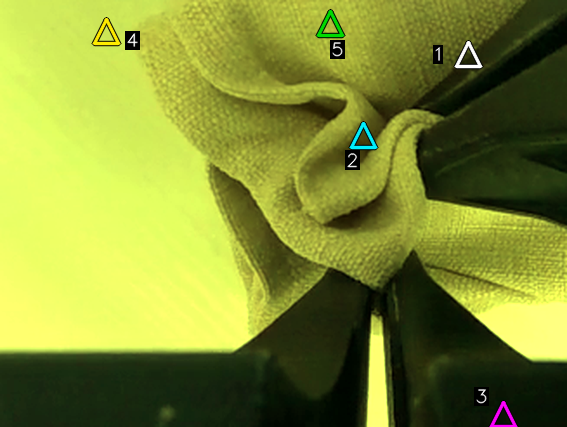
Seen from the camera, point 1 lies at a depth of 11.6 cm.
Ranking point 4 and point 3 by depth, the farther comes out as point 4.
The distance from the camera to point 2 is 12.2 cm.
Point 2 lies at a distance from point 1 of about 2.4 cm.
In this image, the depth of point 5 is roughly 11.8 cm.
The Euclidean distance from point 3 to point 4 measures 12.9 cm.
